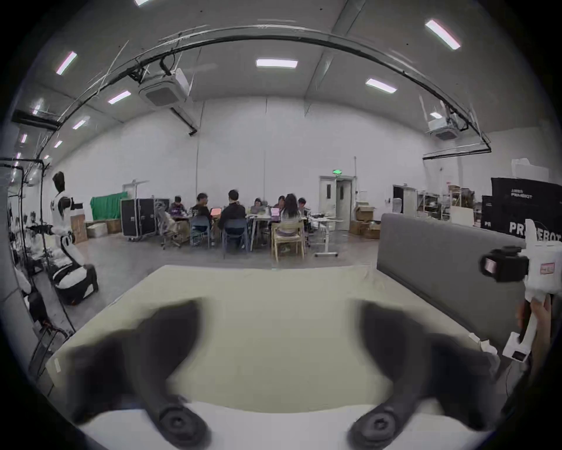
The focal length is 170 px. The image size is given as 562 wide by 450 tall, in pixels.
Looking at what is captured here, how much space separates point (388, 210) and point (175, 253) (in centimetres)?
814.9

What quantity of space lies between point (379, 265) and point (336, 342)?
103.7 cm

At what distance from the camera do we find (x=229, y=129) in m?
5.509

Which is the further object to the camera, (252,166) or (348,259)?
(252,166)

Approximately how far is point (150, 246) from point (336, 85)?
25.957ft

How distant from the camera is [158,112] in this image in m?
4.958

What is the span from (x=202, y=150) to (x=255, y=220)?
4.139 metres

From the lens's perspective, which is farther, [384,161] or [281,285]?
[384,161]

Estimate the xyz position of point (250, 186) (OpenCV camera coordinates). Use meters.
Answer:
(-1.100, -1.430, 5.907)

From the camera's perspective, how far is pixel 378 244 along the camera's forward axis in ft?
14.402

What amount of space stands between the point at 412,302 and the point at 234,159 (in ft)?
20.651

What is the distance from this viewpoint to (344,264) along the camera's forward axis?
2.900 metres

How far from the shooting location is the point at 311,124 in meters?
5.768

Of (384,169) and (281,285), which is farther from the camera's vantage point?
(384,169)

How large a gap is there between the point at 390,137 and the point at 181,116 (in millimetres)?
8717

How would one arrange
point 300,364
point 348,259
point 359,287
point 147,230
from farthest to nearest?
point 147,230
point 348,259
point 359,287
point 300,364

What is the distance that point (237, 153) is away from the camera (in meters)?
5.681

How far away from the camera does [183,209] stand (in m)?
4.246

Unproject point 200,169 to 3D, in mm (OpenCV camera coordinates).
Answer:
(-3041, -2153, 5625)

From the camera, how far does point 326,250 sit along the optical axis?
3.319 metres

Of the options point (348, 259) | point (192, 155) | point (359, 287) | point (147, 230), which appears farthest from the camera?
point (192, 155)

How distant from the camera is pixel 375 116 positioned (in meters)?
5.891

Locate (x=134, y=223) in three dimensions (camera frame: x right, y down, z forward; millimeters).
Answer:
(-4317, -67, 3649)
